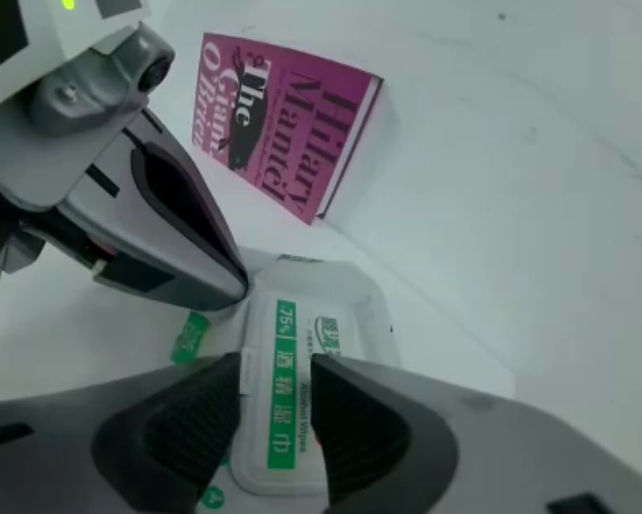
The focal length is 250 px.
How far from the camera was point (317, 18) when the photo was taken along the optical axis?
19.4cm

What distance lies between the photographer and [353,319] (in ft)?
0.497

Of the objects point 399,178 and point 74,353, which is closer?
point 74,353

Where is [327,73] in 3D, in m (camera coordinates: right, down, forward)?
(0.011, -0.161, 0.188)

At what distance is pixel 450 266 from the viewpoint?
0.756 feet

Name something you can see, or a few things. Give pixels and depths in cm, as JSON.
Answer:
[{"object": "green-striped lid", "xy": [281, 393], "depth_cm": 11.6}]

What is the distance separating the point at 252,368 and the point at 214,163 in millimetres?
288

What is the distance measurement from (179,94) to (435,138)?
17.01 inches

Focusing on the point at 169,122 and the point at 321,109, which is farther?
the point at 169,122

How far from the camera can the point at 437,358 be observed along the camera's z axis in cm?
21.0

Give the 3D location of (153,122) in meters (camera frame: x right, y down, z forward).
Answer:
(-0.085, -0.070, 0.099)

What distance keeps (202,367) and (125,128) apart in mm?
105

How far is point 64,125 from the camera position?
1.69 inches

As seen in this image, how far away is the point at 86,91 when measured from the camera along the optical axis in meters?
0.046

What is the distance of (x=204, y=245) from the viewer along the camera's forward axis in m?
0.108

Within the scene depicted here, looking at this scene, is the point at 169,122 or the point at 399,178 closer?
the point at 399,178

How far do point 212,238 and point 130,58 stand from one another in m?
0.091

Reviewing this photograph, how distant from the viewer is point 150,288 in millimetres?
88
